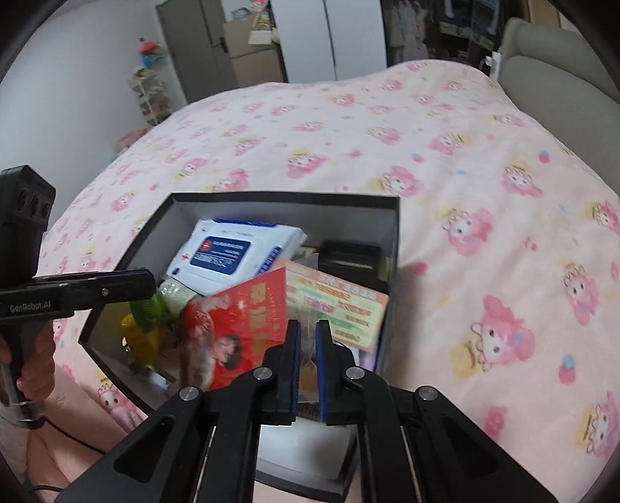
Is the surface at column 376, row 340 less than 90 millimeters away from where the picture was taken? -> nope
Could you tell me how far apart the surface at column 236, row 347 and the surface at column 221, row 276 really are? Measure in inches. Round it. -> My estimate is 4 inches.
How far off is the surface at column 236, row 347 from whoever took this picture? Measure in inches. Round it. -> Around 6 inches.
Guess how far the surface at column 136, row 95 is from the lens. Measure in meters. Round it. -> The camera is 1.54 meters from the surface at column 136, row 95.
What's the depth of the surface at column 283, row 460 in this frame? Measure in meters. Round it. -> It's roughly 0.12 meters from the lens.
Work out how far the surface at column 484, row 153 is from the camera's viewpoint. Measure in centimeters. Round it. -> Roughly 31 centimeters from the viewpoint.
